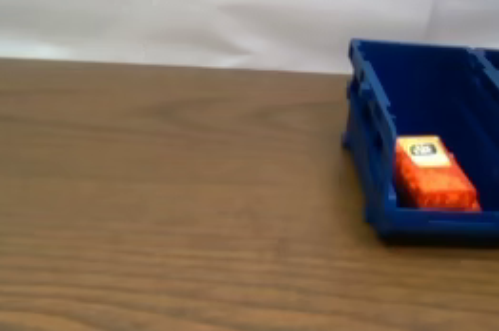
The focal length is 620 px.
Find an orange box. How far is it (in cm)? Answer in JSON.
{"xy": [433, 181], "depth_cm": 38.2}
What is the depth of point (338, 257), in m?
0.38
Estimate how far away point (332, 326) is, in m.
0.33
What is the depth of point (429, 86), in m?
0.49
